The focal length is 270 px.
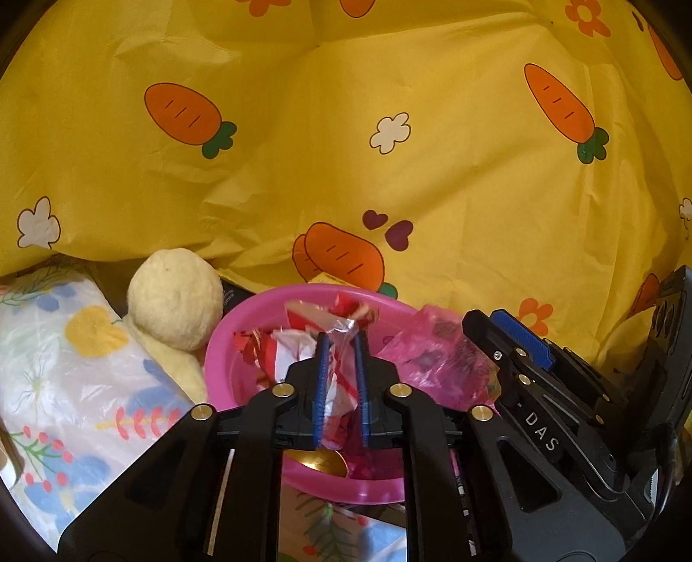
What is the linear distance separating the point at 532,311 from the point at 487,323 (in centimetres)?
28.3

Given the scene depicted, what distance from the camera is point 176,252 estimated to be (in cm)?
30.0

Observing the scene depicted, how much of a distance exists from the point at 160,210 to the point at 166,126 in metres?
0.130

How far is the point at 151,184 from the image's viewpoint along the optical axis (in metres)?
0.292

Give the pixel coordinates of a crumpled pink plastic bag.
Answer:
[437,359]

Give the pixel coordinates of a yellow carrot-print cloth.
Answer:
(346, 151)

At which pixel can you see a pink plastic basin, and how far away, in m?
(225, 346), 0.184 m

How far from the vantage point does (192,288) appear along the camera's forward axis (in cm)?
28.7

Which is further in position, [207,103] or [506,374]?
[207,103]

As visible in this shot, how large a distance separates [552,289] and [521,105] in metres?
0.273

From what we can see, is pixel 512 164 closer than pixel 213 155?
Yes

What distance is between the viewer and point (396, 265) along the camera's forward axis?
16.41 inches

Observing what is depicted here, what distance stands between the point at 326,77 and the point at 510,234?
1.235 feet

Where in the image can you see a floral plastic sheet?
(64,381)

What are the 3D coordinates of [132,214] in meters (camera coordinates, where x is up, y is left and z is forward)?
(0.091, 0.298, 0.271)

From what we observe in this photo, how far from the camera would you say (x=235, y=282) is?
0.485 metres

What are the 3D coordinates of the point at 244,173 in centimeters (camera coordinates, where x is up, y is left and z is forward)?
(18.5, 17.4, 40.6)

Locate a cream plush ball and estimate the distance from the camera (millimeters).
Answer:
[175,299], 267 millimeters

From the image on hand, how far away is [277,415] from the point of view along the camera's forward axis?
69mm

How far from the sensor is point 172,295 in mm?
266

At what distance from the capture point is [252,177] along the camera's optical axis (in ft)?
1.363

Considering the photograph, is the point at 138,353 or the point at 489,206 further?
the point at 489,206
